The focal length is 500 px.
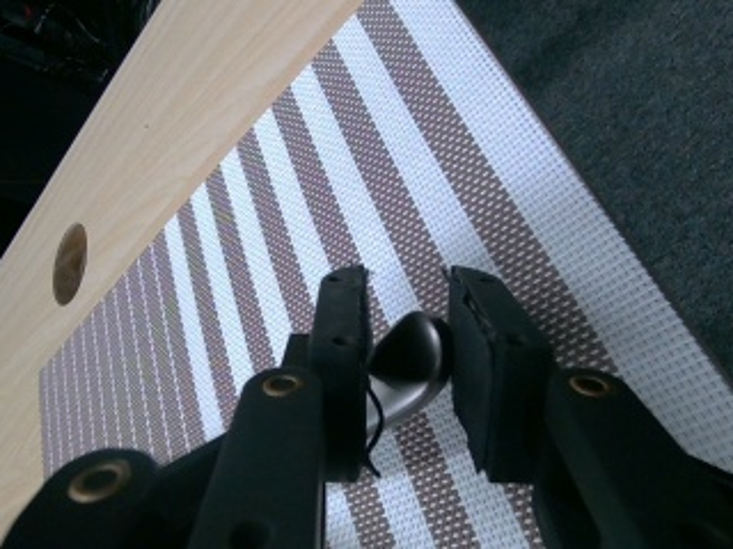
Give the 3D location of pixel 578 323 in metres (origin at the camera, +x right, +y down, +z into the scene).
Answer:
(0.045, 0.010, 0.105)

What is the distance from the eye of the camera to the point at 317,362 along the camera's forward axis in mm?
74

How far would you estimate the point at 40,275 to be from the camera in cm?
32.3

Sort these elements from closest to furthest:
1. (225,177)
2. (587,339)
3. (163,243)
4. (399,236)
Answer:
(587,339) < (399,236) < (225,177) < (163,243)

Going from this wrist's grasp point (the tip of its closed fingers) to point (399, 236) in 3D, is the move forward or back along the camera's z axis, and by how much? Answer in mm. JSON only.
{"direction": "forward", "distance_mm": 26}

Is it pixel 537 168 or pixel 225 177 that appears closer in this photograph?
pixel 537 168

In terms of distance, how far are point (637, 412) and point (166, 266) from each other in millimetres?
200

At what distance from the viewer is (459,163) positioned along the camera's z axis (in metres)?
0.13

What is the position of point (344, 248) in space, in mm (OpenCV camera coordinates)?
(-7, -8, 151)

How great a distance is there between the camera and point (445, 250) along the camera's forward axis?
0.13 metres

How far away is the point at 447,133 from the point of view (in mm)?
134

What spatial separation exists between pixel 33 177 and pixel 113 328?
1.65 metres

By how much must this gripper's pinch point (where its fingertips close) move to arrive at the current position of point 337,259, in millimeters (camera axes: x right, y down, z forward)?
(-17, -13, 40)

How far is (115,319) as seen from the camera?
9.52 inches

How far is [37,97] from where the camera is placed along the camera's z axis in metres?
1.45

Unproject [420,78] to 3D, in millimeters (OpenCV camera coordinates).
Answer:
(15, -56, 143)

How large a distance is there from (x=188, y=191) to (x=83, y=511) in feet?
0.60

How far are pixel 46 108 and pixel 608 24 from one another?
1.52 m

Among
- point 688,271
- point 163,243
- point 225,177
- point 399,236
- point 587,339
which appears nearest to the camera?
point 587,339

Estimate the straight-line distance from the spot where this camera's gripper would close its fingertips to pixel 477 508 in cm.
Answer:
4.8

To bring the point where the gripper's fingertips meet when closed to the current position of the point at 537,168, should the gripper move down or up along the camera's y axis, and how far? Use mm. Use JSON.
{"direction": "up", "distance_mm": 33}

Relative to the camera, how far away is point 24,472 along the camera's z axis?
0.29 m

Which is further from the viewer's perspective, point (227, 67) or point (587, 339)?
point (227, 67)

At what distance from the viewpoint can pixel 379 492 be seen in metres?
0.13

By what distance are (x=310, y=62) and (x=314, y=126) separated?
1.02 inches

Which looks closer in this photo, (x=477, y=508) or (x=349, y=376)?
(x=349, y=376)

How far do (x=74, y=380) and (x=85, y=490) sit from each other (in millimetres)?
242
